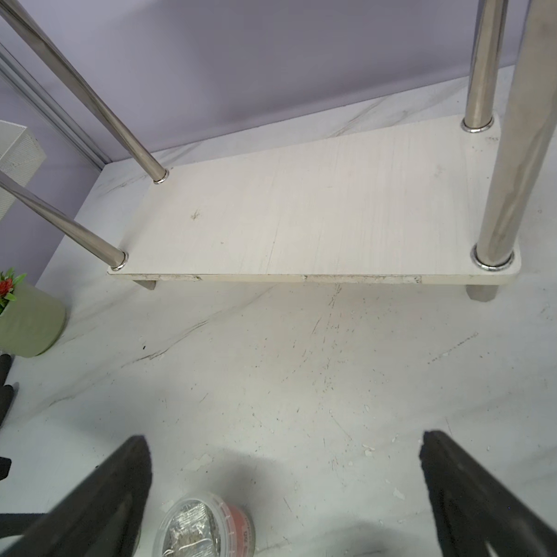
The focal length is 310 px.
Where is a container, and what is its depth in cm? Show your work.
Location: (26, 329)
Edges: (4, 308), (38, 353)
Size in pixels = √((38 - 4)² + (353 - 308)²) = 56 px
True size ≈ 9.0 cm
Depth = focal length × true size / size in pixels = 310 × 9.0 / 56 = 49.8 cm
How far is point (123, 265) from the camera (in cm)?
44.7
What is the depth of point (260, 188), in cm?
42.1
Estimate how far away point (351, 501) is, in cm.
27.3
